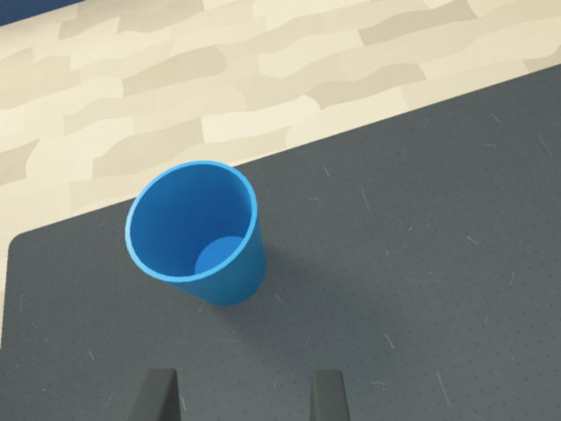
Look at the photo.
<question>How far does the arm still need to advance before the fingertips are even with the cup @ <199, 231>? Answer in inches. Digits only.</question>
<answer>8.6</answer>
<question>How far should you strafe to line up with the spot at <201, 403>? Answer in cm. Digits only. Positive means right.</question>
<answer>-4.5</answer>
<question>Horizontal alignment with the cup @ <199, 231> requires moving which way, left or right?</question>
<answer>left</answer>
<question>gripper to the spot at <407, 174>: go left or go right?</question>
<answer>right</answer>
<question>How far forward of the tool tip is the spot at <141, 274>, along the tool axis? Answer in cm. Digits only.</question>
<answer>22.2</answer>
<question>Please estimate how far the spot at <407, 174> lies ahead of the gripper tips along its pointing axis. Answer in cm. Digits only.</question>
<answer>25.3</answer>
